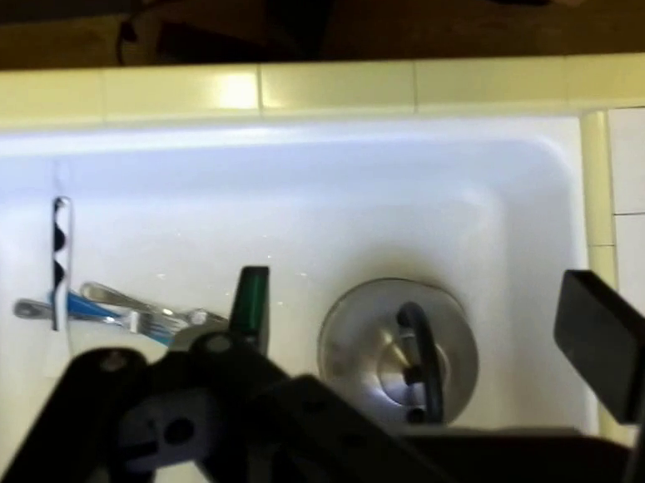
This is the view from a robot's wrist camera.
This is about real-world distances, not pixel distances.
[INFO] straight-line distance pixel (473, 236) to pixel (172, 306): 40 centimeters.
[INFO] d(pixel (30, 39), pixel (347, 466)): 166 centimeters.
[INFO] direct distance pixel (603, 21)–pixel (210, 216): 130 centimeters.
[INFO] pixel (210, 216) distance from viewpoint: 77 centimeters.
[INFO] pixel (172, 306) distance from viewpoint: 77 centimeters.
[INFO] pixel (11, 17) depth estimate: 147 centimeters.
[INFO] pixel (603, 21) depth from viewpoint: 158 centimeters.
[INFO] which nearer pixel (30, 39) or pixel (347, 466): Pixel (347, 466).
